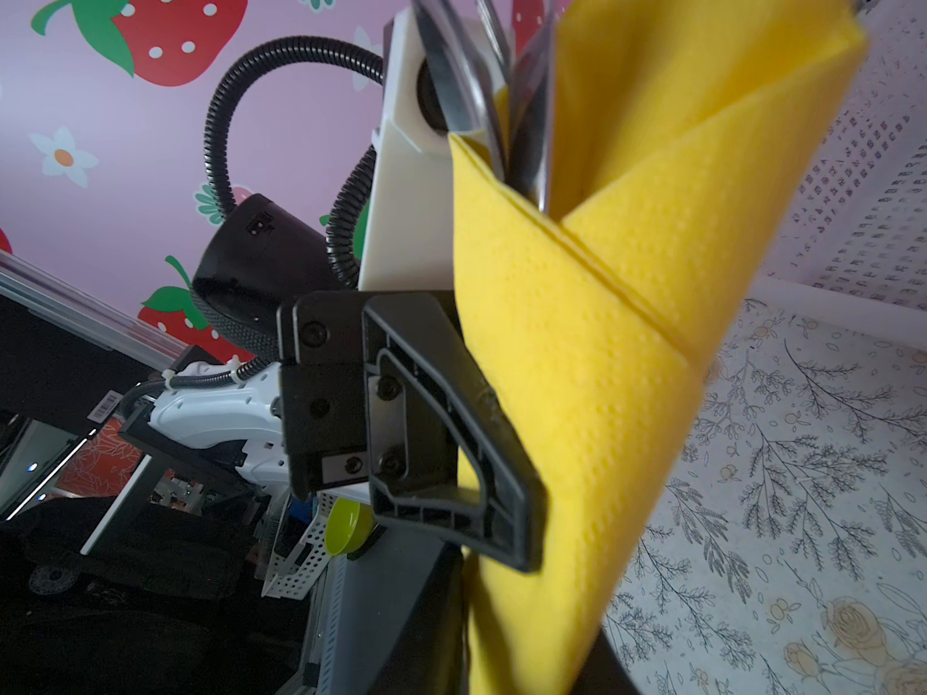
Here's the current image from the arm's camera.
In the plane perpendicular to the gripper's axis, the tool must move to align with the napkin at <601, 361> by 0.6 inches right and 2.4 inches up.
